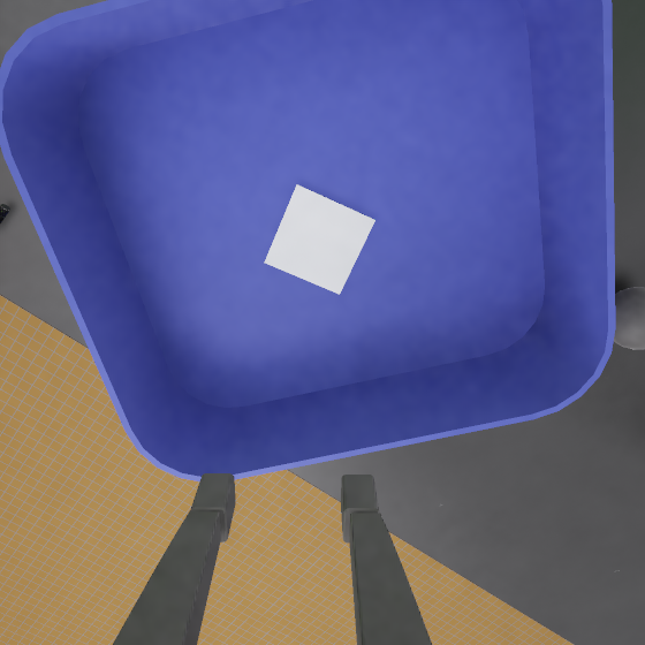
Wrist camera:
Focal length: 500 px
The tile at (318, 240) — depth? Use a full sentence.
Relative to the camera, the tile at (318, 240) sits at a depth of 33.5 cm.
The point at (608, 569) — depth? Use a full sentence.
Relative to the camera, the point at (608, 569) sits at a depth of 45.7 cm.
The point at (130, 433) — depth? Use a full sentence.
Relative to the camera, the point at (130, 433) sits at a depth of 29.5 cm.
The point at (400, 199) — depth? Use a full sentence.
Relative to the camera, the point at (400, 199) sits at a depth of 32.8 cm.
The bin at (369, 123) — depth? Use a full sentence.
Relative to the camera, the bin at (369, 123) sits at a depth of 31.1 cm.
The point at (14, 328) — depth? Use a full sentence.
Relative to the camera, the point at (14, 328) sits at a depth of 109.4 cm.
